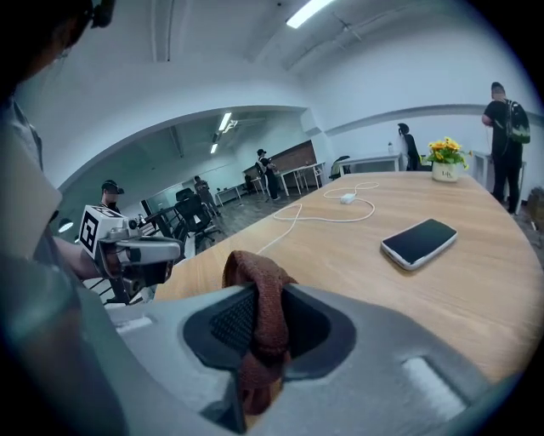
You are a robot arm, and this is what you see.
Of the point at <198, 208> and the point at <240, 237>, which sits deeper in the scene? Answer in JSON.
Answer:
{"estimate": "point at <198, 208>"}
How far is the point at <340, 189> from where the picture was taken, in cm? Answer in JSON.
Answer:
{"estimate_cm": 57.1}
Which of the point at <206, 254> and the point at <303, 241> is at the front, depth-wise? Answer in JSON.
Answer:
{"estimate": "point at <303, 241>"}
